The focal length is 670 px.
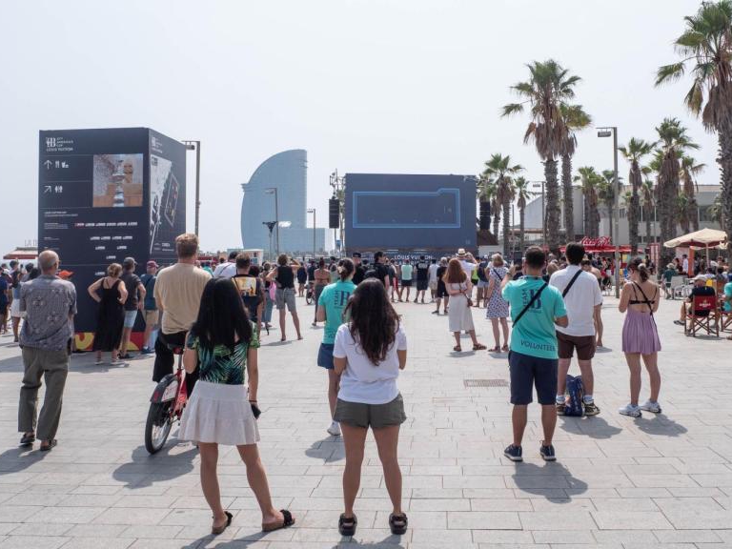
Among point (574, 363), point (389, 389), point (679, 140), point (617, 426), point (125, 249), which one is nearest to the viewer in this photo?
point (389, 389)

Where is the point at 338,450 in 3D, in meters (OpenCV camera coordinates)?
(-0.23, 1.50, 5.72)

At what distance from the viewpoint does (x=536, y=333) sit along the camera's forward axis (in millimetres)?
5272

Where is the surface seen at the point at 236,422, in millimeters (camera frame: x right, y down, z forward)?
(-753, 866, 3931)

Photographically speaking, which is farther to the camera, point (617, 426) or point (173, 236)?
point (173, 236)

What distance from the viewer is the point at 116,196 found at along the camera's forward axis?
1231 centimetres

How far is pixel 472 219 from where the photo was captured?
48.8 metres

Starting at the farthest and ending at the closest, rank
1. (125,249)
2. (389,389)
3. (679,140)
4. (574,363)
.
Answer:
(679,140) → (125,249) → (574,363) → (389,389)

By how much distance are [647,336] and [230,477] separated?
4.23 m

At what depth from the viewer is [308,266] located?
34494 mm

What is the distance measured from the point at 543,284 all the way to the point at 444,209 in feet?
144

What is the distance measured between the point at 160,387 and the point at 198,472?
0.89 metres

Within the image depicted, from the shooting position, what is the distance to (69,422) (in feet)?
22.7

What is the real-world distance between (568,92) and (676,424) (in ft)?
87.5

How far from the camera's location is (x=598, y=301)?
684cm

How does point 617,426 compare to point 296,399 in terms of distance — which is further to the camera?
point 296,399

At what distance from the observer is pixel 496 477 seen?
488 cm

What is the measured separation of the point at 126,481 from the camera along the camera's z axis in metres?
5.01

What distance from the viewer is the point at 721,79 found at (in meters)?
20.3

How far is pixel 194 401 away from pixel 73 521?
1.17 meters

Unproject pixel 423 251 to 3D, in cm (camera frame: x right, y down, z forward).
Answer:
(416, -168, 4810)

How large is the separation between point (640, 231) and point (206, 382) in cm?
6682
